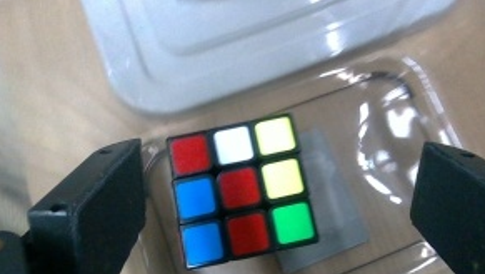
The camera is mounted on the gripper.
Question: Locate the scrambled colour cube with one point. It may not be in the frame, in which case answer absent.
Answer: [245, 191]

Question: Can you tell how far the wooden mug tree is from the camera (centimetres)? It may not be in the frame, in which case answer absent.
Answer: absent

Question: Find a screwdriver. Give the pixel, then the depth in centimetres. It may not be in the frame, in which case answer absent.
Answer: absent

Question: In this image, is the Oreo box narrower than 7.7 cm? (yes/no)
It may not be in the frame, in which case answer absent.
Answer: absent

